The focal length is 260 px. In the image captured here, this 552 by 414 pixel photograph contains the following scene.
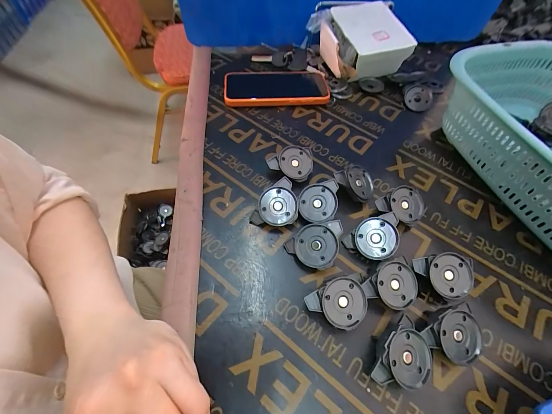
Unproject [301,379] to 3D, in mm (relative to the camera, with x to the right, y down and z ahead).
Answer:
(21, 142, 211)

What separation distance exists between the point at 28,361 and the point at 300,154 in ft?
1.037

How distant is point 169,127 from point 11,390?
4.468ft

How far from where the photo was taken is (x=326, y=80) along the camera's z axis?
44.4cm

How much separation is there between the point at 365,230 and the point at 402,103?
279mm

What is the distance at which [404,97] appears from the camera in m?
0.425

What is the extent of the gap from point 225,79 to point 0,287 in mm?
388

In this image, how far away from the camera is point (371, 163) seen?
0.344 m

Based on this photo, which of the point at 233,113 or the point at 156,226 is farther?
the point at 156,226

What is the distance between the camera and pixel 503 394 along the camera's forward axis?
213 mm

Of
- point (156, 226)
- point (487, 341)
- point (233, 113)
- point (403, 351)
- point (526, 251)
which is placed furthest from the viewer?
point (156, 226)

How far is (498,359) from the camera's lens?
228 mm

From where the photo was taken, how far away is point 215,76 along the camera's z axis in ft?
1.506

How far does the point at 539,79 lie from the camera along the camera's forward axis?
0.380 metres

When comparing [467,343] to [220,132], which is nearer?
[467,343]

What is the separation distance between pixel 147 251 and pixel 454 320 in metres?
0.804

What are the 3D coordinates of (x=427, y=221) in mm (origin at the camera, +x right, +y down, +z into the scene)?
(179, 17, 305)

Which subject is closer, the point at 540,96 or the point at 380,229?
the point at 380,229

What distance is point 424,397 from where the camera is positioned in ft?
0.685

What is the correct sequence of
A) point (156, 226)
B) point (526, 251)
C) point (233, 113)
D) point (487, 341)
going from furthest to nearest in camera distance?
1. point (156, 226)
2. point (233, 113)
3. point (526, 251)
4. point (487, 341)

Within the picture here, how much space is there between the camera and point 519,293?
263 millimetres

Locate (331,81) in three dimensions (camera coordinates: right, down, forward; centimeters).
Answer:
(9.5, -21.3, 44.0)

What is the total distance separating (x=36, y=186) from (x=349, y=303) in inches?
13.12
